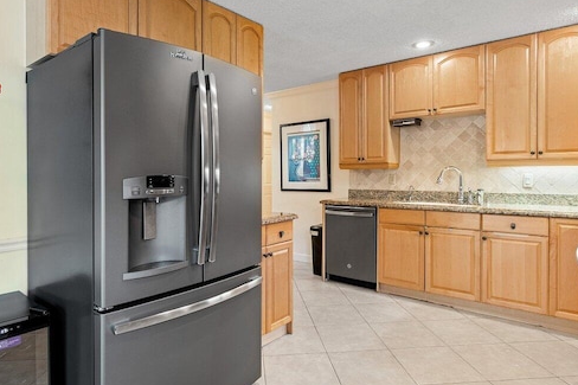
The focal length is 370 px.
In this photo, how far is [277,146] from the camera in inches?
212

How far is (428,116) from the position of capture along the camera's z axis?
149 inches

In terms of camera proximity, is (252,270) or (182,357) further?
(252,270)

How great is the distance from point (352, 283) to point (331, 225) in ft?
2.23

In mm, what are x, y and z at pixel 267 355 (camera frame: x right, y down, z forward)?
(-151, 1105, 2560)

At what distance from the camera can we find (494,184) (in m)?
3.68

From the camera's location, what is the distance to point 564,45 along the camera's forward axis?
300 cm

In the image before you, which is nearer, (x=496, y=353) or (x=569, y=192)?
(x=496, y=353)

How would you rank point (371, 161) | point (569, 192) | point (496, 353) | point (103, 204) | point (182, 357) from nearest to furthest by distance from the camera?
point (103, 204) → point (182, 357) → point (496, 353) → point (569, 192) → point (371, 161)

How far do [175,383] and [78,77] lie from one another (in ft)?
4.44

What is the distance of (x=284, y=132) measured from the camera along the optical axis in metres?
5.27

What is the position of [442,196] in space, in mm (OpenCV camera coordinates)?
(1619, 34, 3977)

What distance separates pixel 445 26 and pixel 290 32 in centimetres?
124

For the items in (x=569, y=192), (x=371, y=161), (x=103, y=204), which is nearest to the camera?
(x=103, y=204)

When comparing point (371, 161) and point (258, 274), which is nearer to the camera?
point (258, 274)

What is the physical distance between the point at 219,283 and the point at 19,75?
149cm

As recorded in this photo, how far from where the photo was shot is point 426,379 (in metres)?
2.28

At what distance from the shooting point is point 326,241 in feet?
14.0

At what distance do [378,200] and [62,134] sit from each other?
11.2 feet

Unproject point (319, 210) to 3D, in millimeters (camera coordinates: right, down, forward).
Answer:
(405, 236, 5058)

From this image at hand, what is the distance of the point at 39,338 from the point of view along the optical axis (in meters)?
1.56

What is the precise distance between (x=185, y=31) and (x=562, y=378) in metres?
3.11

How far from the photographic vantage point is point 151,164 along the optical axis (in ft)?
4.98
